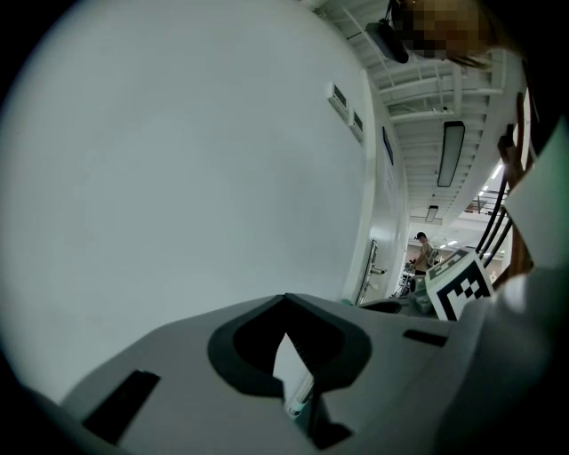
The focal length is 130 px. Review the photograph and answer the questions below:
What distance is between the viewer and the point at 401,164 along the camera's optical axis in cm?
116.4

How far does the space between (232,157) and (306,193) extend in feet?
0.434

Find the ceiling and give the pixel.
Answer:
[444, 90]

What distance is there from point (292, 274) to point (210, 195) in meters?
0.176

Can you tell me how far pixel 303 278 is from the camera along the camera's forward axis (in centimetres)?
24.6

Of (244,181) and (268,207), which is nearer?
(244,181)

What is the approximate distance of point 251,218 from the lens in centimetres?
16.8

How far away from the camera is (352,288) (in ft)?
1.245

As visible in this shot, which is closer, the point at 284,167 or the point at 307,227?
the point at 284,167

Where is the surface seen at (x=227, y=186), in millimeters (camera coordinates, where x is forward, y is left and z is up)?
(144, 66, 47)

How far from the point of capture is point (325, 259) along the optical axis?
288mm

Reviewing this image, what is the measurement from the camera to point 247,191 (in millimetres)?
161

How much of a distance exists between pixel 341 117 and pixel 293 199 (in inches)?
12.06

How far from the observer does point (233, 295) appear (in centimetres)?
16.0

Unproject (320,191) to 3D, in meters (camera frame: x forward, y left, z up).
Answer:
(0.252, -0.070, 0.069)

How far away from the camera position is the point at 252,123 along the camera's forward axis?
151 millimetres

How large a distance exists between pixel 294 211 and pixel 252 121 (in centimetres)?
14.5

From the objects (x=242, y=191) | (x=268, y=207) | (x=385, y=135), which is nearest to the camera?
(x=242, y=191)
